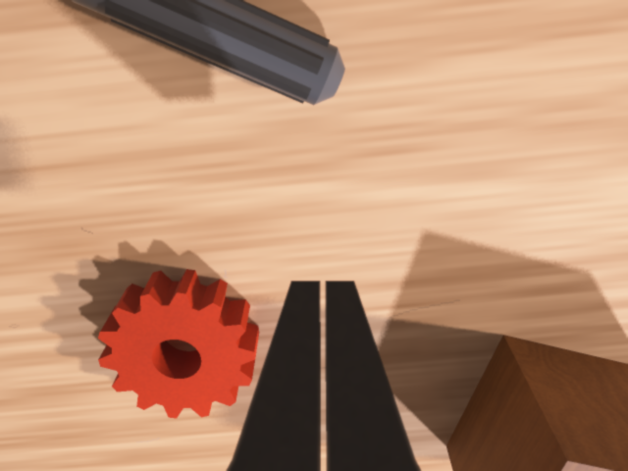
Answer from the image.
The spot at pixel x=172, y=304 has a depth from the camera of 0.130 m.
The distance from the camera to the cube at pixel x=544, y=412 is 0.121 m.
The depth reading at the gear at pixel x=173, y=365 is 0.143 m.
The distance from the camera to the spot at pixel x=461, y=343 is 0.148 m.
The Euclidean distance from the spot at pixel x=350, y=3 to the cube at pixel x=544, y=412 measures 0.096 m.
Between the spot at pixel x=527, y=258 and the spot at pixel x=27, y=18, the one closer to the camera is the spot at pixel x=27, y=18.
